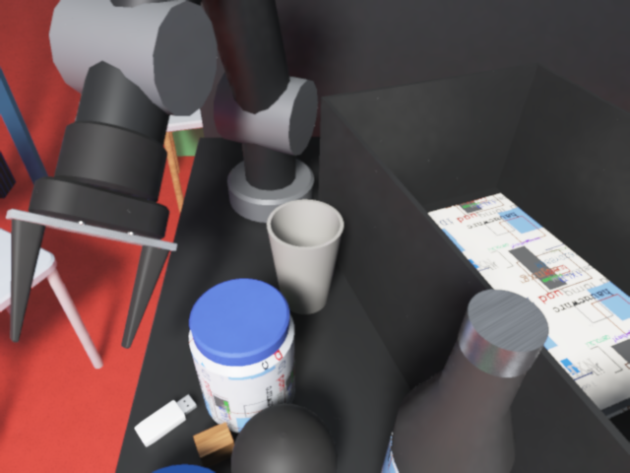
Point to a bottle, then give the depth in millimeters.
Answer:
(471, 392), 194 millimeters

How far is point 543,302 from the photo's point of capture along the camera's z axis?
413 millimetres

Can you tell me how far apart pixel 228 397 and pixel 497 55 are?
676 mm

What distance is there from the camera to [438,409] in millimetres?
215

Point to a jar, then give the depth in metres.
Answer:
(243, 350), 0.312 metres

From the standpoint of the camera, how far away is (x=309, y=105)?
1.717ft

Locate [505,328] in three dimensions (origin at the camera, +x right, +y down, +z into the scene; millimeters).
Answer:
(72, 35, 177)

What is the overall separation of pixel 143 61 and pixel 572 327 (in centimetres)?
38.9

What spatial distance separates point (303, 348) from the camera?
442mm

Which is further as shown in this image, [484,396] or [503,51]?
[503,51]

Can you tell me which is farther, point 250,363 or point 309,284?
point 309,284

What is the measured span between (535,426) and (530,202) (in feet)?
1.25

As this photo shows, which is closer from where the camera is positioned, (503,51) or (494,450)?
(494,450)

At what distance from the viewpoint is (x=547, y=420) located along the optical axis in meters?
0.25

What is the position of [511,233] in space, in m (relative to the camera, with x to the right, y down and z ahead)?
(0.203, -0.004, 0.487)

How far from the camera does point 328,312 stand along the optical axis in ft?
1.55

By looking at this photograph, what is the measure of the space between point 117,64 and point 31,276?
0.509 ft

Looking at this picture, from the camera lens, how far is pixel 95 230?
0.34 metres

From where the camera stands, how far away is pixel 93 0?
334 mm
